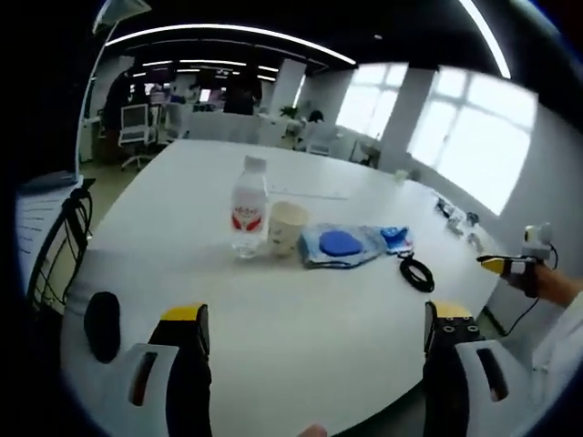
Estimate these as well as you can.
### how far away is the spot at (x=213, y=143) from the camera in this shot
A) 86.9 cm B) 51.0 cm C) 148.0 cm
A)

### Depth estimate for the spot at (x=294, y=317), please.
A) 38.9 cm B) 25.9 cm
B)

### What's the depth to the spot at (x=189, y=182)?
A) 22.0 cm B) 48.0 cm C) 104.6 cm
B)

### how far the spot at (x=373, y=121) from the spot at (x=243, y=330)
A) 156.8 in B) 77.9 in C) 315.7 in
A)

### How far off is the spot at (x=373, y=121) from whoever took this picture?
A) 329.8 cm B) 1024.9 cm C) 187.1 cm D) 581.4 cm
A)

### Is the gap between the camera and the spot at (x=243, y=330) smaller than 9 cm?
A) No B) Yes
A)

